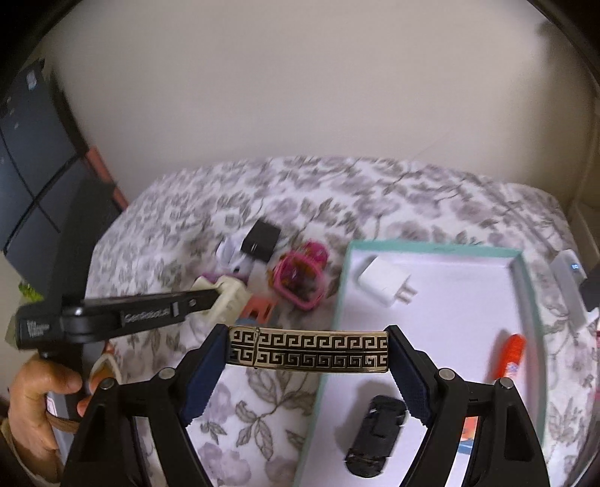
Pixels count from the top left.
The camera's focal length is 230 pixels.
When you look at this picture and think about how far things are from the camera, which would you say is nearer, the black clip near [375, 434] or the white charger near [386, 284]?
The black clip
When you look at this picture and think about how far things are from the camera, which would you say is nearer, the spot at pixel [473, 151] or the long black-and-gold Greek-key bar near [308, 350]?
The long black-and-gold Greek-key bar near [308, 350]
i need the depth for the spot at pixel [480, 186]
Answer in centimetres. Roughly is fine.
~31 cm
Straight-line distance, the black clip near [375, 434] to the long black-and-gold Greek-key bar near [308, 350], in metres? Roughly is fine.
~0.12 m
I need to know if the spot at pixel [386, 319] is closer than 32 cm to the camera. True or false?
True
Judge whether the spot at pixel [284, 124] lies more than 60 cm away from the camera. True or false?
False
